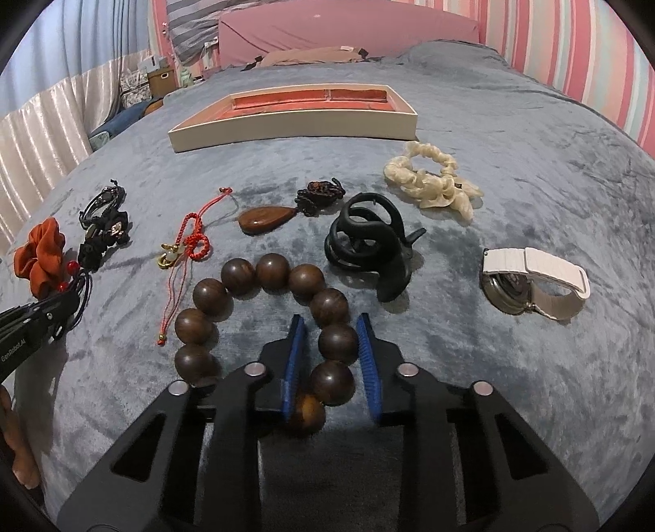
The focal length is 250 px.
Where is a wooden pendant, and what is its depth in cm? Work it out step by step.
Location: (266, 219)
Edges: (239, 224), (296, 213)
Size in pixels = √((296 − 239)² + (224 − 213)²) = 58 px
Real size ≈ 4.1 cm
Distance = focal length × real size ÷ size in pixels = 250 × 4.1 ÷ 58 = 17.7 cm
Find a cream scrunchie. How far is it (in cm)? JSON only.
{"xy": [430, 180], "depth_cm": 16.4}
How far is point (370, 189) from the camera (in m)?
0.194
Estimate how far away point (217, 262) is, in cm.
14.8
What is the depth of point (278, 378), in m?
0.074
